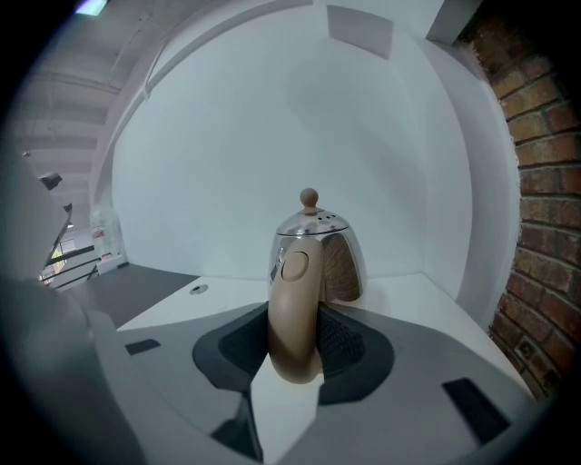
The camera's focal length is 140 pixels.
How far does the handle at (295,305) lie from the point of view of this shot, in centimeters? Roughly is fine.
9 centimeters
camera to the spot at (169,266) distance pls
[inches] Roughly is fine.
23 inches
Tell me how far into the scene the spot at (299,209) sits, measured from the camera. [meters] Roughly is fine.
0.36 meters
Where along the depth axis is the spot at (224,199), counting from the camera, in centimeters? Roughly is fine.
41 centimeters
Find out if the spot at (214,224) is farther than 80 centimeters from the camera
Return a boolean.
false
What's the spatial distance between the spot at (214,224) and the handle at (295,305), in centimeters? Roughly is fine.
45 centimeters
